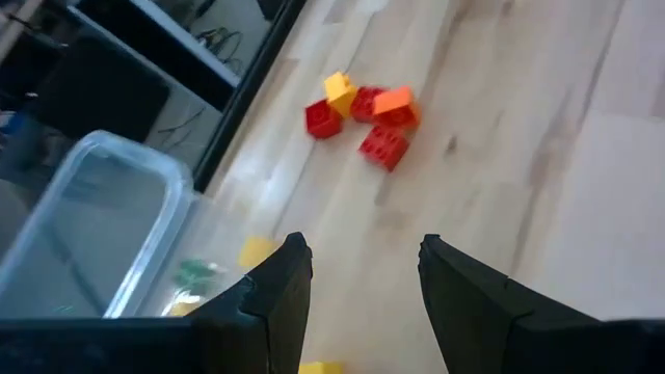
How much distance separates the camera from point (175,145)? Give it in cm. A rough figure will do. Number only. 215
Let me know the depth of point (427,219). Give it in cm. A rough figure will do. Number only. 27
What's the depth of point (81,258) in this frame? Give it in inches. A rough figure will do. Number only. 12
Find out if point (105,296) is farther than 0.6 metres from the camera No
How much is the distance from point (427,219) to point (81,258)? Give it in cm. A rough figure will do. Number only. 32
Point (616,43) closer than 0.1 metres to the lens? No
